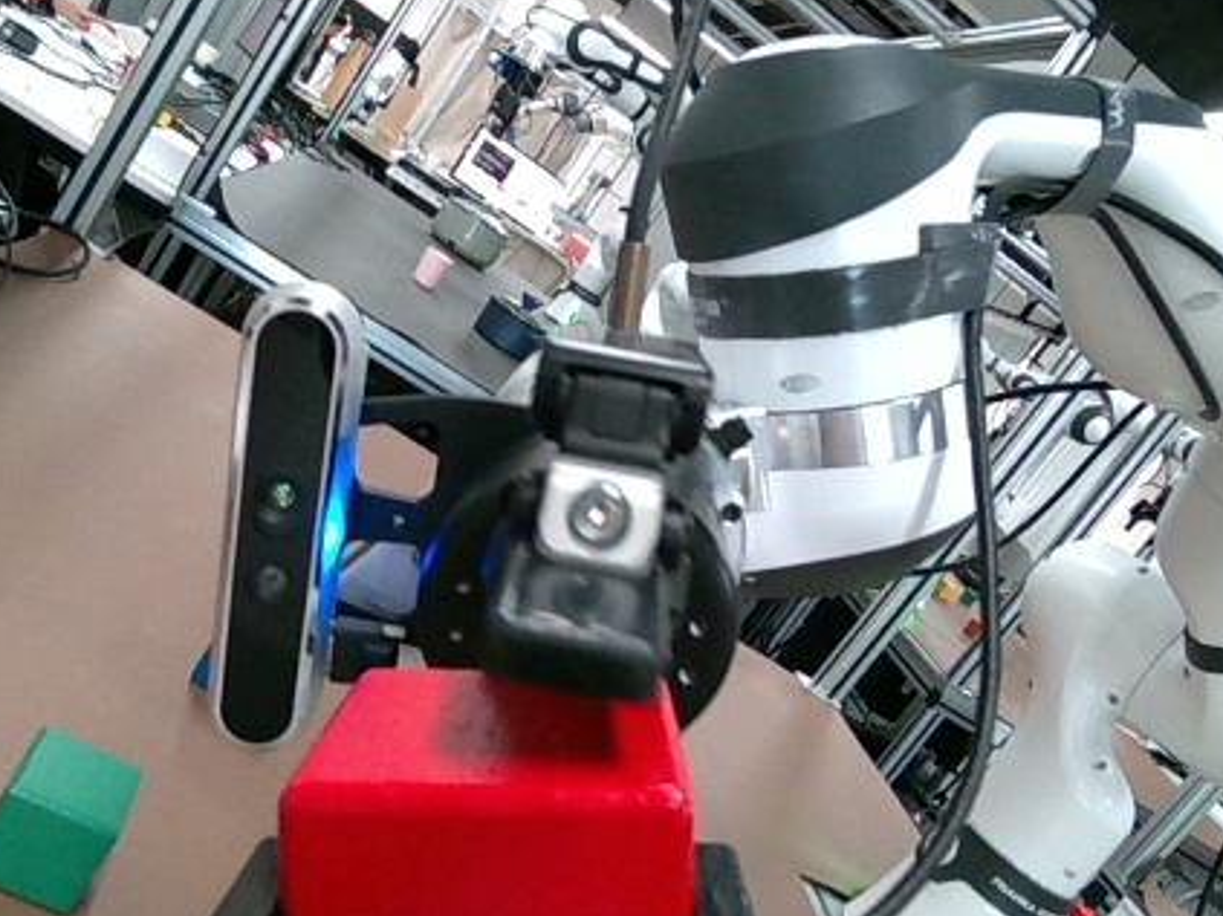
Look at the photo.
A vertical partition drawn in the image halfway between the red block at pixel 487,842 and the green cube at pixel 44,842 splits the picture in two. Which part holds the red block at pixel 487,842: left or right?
right
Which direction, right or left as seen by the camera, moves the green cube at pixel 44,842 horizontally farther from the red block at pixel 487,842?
left
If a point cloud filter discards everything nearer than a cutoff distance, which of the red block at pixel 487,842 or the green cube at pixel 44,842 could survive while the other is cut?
the green cube
